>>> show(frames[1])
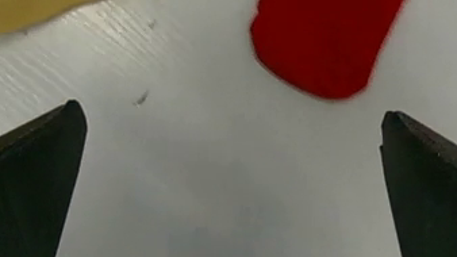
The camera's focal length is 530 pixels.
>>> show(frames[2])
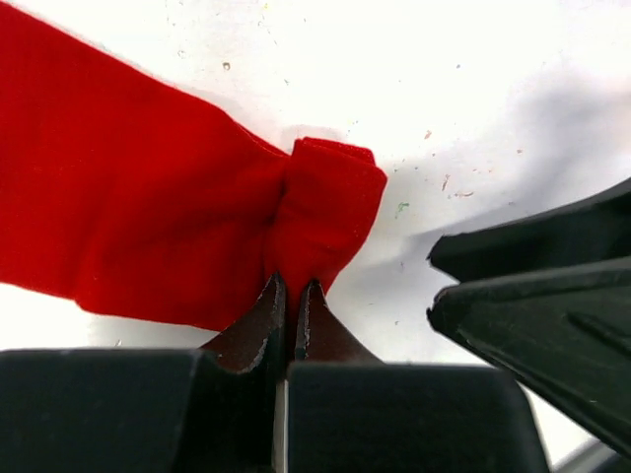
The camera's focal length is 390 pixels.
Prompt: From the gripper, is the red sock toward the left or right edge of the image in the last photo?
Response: Left.

